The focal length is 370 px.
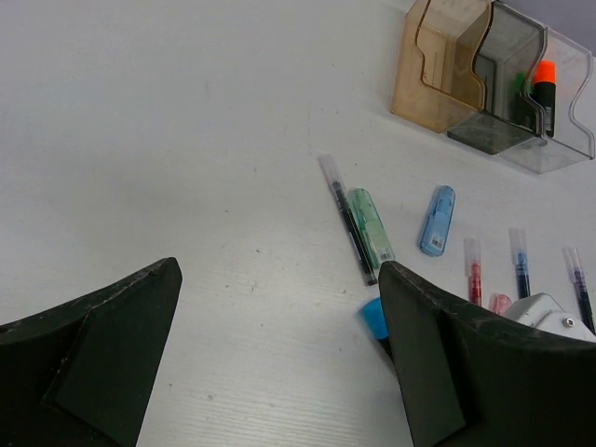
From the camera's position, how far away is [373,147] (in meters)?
0.409

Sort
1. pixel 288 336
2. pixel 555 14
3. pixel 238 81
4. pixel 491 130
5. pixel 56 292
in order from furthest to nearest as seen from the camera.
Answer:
pixel 555 14, pixel 491 130, pixel 238 81, pixel 288 336, pixel 56 292

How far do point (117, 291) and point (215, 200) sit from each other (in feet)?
0.796

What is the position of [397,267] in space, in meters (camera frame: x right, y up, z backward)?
(0.038, -0.015, -0.132)

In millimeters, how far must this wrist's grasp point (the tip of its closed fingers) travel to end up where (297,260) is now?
204

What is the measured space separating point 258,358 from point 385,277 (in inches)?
8.44

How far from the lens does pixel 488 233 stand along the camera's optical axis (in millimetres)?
431

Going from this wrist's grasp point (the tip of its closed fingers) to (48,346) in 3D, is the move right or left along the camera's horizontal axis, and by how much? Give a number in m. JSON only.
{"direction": "left", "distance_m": 0.042}

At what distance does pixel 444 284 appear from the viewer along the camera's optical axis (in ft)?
1.302

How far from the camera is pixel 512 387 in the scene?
0.060m

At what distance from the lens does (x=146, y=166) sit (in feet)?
1.082

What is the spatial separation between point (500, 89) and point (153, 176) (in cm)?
45.3

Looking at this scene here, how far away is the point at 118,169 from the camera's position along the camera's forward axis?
32.2 centimetres

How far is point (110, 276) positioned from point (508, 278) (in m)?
0.424

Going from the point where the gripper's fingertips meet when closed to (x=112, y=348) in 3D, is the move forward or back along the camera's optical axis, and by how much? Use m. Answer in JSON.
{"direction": "back", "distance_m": 0.054}

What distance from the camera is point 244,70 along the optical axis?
381 mm

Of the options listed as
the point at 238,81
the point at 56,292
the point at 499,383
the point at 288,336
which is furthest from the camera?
the point at 238,81

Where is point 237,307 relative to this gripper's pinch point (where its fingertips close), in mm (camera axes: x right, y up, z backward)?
(-42, -55, -177)

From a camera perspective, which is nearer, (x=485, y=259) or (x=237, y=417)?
(x=237, y=417)

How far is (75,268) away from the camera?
0.967 feet

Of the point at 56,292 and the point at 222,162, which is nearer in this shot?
the point at 56,292

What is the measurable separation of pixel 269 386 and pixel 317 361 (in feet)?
0.159

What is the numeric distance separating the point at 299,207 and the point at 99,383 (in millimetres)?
288

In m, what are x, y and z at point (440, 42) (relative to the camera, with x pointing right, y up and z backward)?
(0.196, 0.242, -0.474)

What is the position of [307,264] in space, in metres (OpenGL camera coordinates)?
(0.016, -0.037, -0.355)

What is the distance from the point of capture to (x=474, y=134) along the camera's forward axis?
42.8cm
